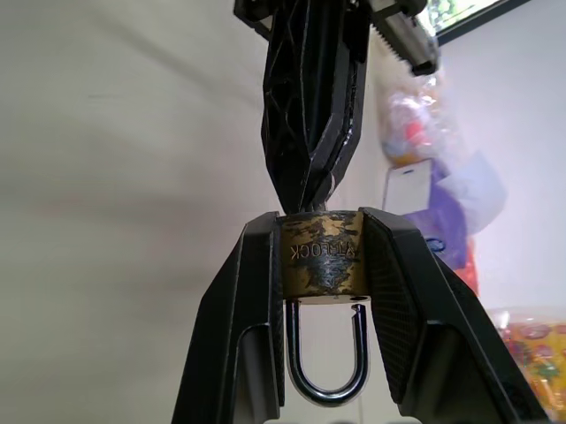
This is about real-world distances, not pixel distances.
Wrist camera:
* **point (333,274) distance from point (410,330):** 3 cm
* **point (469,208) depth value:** 39 cm
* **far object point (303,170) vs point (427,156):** Point (427,156)
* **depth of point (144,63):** 19 cm
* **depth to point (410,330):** 6 cm
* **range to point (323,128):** 10 cm
